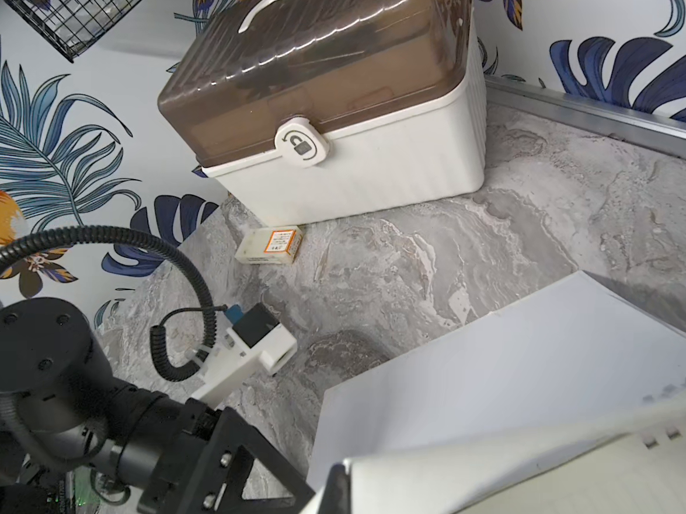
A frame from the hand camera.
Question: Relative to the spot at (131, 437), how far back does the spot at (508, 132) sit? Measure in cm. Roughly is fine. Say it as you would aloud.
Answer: Twenty-two centimetres.

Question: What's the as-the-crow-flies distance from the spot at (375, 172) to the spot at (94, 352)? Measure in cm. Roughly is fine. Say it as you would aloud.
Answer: Thirty centimetres.

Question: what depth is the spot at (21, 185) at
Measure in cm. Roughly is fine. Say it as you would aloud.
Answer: Fifty-eight centimetres.

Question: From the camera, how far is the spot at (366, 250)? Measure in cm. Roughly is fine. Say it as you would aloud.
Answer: Forty-seven centimetres.

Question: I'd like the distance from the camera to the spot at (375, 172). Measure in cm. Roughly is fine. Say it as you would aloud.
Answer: Forty-three centimetres.

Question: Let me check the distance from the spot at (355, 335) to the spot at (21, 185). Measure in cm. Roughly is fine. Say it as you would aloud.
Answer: Fifty-three centimetres.

